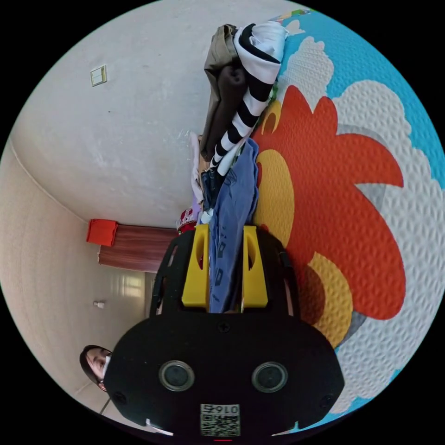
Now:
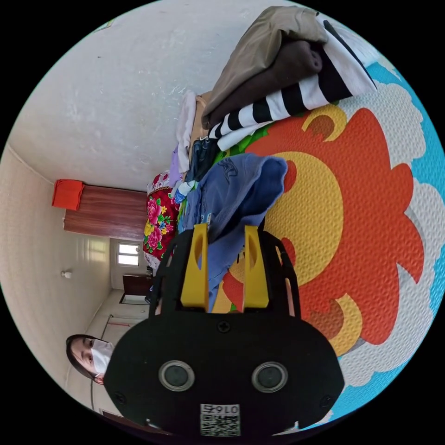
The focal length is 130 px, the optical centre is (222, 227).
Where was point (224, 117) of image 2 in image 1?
[214, 147]
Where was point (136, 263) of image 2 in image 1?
hidden
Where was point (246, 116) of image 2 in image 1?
[226, 141]
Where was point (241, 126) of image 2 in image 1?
[226, 151]
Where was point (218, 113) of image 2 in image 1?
[210, 145]
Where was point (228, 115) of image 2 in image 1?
[216, 145]
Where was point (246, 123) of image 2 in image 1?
[228, 147]
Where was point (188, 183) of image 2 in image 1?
[208, 212]
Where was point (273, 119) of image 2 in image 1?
[243, 136]
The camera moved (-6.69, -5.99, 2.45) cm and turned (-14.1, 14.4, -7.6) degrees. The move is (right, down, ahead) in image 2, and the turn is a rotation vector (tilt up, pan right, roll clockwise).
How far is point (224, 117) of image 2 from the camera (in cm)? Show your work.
Same point in image 1: (214, 147)
Lens distortion: too large to triangulate
Depth ≈ 23.5 cm
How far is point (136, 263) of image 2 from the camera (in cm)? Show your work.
Same point in image 1: hidden, so can't triangulate
Depth ≈ 477.8 cm
